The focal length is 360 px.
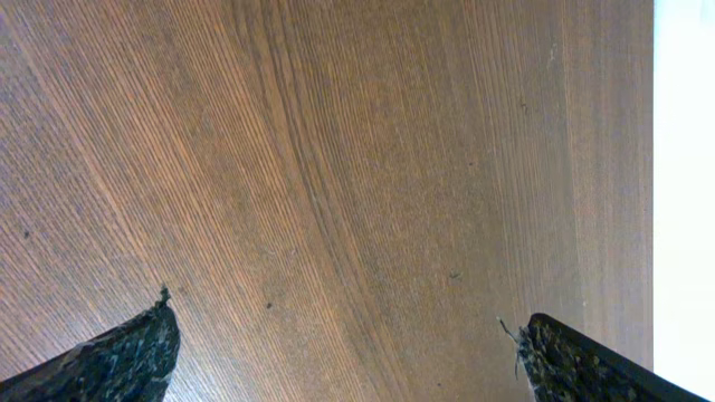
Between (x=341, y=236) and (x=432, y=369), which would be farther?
(x=432, y=369)

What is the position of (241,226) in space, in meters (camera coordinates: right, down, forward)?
(-0.075, 0.016, 0.235)

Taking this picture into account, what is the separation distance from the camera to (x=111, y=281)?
0.208 m

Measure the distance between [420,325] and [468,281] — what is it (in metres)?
0.061

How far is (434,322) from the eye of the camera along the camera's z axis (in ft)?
1.071

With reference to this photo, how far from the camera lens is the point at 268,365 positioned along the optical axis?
0.263m

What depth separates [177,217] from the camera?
21.7 centimetres

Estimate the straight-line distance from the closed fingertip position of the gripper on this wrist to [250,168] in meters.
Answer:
0.160

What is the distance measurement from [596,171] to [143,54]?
0.424m

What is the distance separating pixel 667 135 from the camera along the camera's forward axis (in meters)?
0.411

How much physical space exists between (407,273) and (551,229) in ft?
0.584

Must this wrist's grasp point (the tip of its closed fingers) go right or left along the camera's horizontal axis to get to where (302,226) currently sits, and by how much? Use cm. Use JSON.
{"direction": "left", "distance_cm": 3.8}

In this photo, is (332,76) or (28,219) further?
(332,76)

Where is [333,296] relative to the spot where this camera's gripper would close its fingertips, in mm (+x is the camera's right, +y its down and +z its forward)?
(-18, 38, 180)

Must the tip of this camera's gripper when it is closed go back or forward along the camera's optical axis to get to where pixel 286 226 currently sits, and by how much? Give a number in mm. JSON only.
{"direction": "forward", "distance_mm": 152}

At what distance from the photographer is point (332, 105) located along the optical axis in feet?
0.805

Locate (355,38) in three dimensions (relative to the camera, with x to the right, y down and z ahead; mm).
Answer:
(-2, -110, 243)

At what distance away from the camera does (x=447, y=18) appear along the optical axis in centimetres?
27.1

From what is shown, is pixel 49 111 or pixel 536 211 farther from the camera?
pixel 536 211

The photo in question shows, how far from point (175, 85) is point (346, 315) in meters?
0.198

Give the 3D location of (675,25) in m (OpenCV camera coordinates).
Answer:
(0.323, -0.180, 0.366)

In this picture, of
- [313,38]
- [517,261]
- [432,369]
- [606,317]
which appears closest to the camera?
[313,38]

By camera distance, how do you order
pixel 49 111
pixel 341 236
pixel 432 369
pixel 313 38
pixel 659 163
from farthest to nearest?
pixel 659 163, pixel 432 369, pixel 341 236, pixel 313 38, pixel 49 111

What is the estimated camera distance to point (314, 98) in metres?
0.239

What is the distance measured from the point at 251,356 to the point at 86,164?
0.160 metres

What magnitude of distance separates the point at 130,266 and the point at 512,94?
316mm

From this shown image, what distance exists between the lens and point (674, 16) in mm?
364
